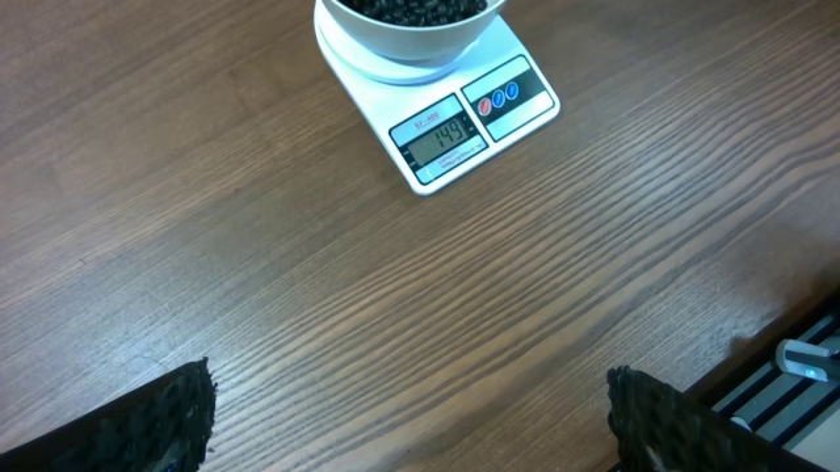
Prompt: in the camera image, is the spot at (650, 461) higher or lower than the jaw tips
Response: Lower

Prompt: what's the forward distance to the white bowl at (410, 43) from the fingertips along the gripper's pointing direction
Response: About 252 mm

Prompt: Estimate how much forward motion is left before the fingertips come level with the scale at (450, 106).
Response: About 295 mm

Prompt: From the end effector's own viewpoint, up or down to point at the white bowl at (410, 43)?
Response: Up

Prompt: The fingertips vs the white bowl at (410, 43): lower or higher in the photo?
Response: Lower

